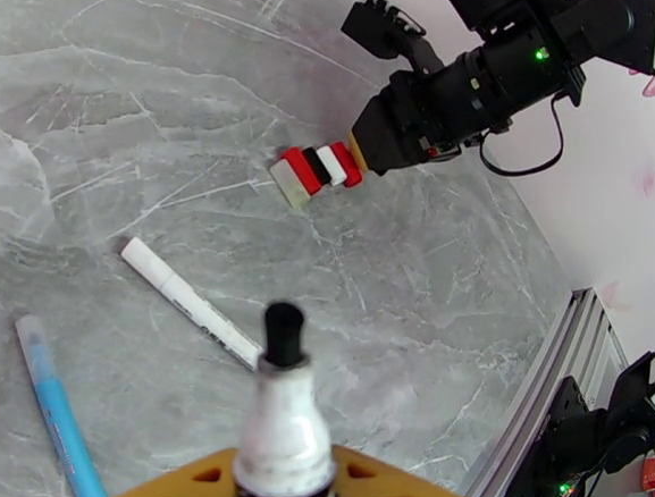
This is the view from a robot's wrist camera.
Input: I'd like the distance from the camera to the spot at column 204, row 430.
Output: 25.0 cm.
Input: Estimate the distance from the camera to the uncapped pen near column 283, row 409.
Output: 5.8 cm.
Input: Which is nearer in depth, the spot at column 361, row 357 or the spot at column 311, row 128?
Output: The spot at column 361, row 357.
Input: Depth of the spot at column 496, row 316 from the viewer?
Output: 46.1 cm.
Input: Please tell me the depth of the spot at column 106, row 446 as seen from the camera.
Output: 21.4 cm.
